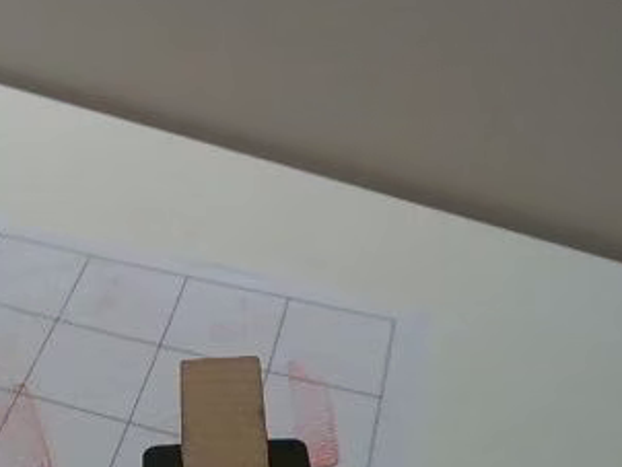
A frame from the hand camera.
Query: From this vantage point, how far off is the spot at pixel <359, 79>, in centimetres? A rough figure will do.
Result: 31
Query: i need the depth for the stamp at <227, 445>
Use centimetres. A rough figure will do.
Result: 17
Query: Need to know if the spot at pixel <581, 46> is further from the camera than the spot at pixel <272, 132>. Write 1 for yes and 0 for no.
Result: 0
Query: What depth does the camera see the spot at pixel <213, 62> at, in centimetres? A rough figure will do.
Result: 33
